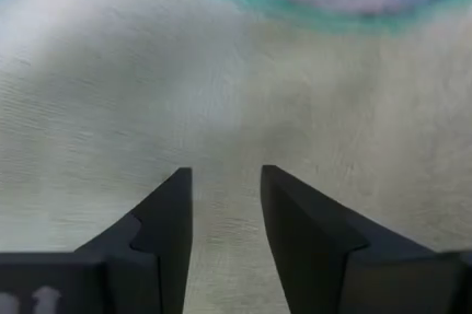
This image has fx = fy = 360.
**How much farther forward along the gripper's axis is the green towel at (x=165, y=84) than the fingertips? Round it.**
6 centimeters.

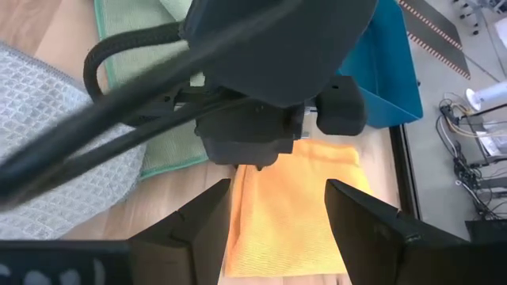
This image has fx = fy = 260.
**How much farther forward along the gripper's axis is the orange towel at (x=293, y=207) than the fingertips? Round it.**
15 centimeters.

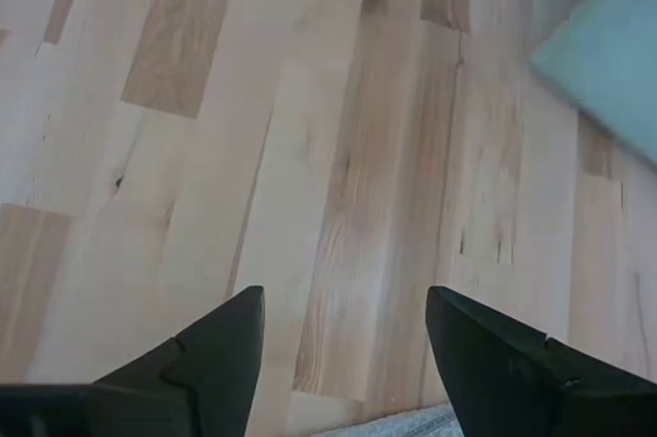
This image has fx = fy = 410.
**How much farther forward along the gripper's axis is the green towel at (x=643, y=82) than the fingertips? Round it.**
19 centimeters.

